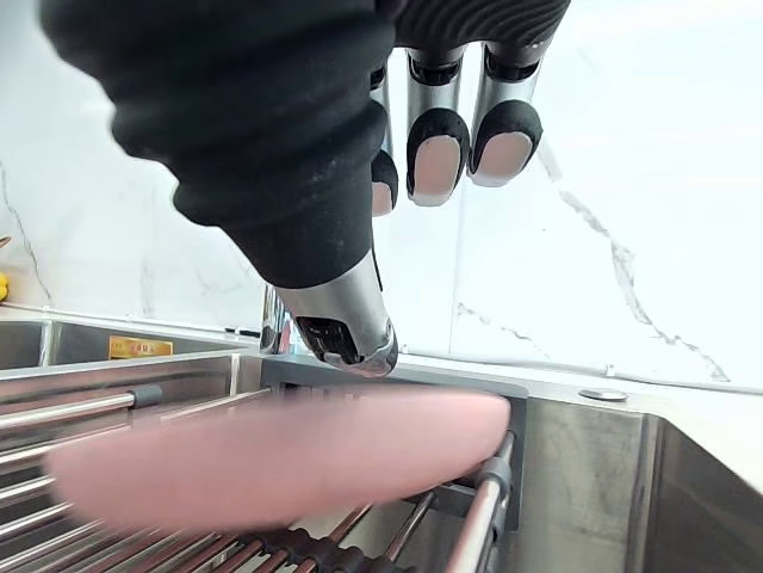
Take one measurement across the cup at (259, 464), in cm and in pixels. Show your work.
Physical span ≈ 15.7 cm
Opposite edges: (58, 496), (506, 425)
Span in the image = sqrt((506 - 58)^2 + (496 - 425)^2) = 454 px
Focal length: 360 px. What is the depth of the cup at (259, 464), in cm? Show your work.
Distance from the camera = focal length * physical span / span in the image = 360 * 15.7 / 454 = 12.4 cm
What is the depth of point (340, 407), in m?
0.135
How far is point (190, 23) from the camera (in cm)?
4.0
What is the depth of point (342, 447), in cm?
12.7
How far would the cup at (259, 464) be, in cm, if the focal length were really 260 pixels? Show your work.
Distance from the camera = focal length * physical span / span in the image = 260 * 15.7 / 454 = 9.0 cm
